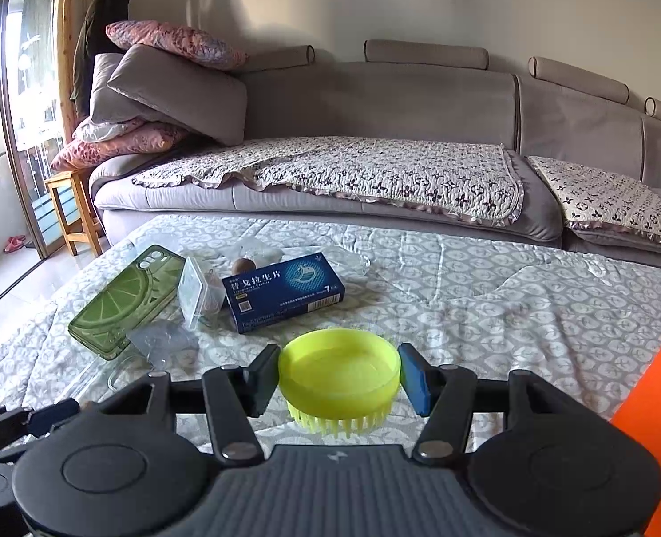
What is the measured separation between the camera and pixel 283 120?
47.28 inches

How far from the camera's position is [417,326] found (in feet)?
0.761

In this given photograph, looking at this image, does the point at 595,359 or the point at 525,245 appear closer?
the point at 595,359

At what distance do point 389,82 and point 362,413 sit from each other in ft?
3.995

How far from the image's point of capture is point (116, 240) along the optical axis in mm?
952

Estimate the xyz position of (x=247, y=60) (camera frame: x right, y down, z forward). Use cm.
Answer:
(-34.4, -85.1, 113.5)

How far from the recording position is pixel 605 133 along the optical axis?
0.869 meters

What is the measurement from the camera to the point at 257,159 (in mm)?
859

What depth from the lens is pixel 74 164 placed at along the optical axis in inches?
35.79

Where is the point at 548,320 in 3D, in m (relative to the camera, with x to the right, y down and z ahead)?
(0.174, 0.040, 0.221)

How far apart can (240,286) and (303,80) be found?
3.770 ft

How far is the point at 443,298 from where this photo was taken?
25.9cm

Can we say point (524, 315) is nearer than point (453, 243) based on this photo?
Yes

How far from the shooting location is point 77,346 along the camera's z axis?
0.219m

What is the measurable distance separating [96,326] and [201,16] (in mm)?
1564

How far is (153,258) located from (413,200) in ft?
1.634

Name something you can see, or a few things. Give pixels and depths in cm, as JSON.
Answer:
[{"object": "yellow bristle brush", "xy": [339, 380], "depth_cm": 10.9}, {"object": "blue medicine box", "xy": [284, 291], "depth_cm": 25.1}, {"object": "quilted worktop", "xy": [490, 285], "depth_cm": 26.8}]

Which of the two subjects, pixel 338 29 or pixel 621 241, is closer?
pixel 621 241
